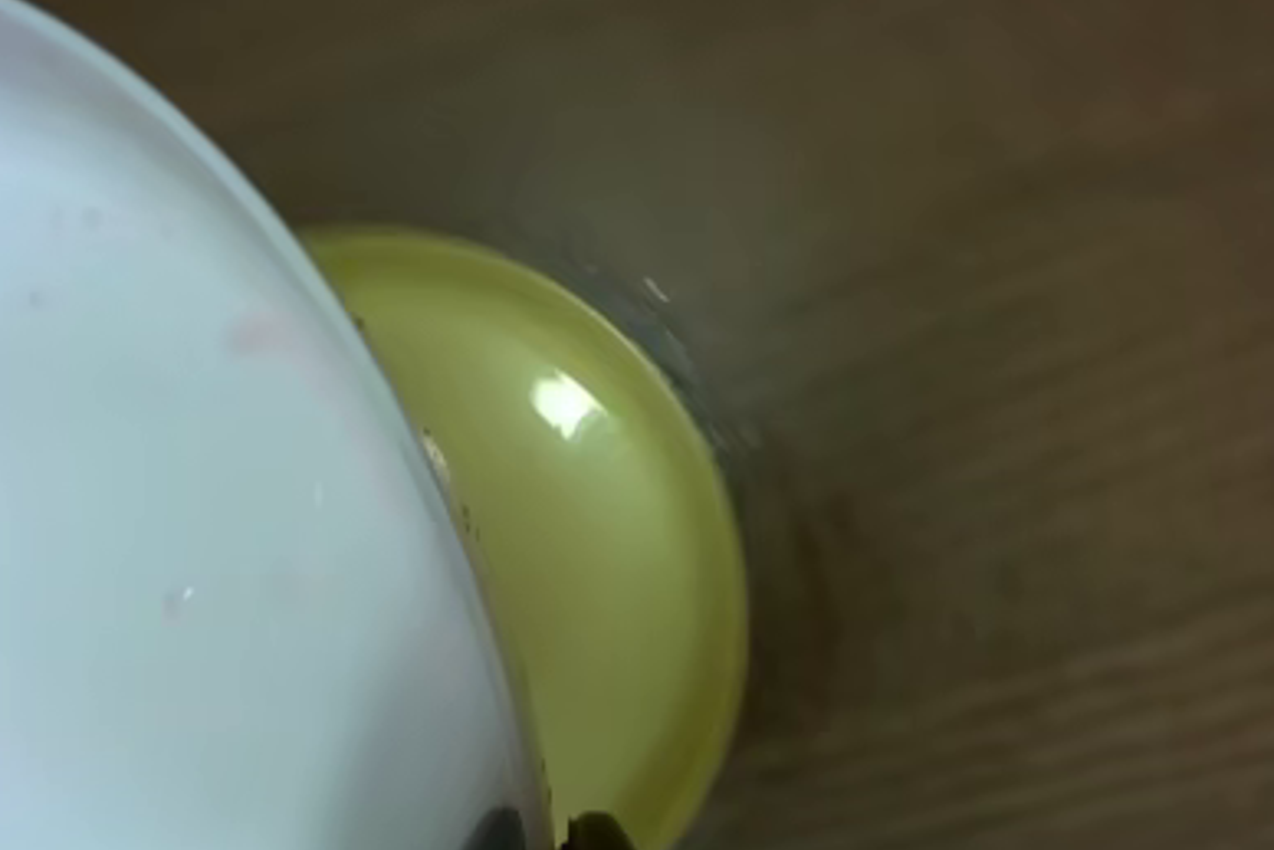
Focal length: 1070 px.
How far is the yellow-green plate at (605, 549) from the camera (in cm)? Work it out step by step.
Physical size ~ 15.1 cm
Edge pixels: (462, 244), (702, 794)
Size in the image = sqrt((702 - 462)**2 + (794 - 244)**2) = 600 px
Distance from the camera = focal length * physical size / size in the image = 1070 * 15.1 / 600 = 26.9 cm
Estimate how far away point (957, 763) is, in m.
0.270
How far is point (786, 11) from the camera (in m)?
0.277
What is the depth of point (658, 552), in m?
0.269
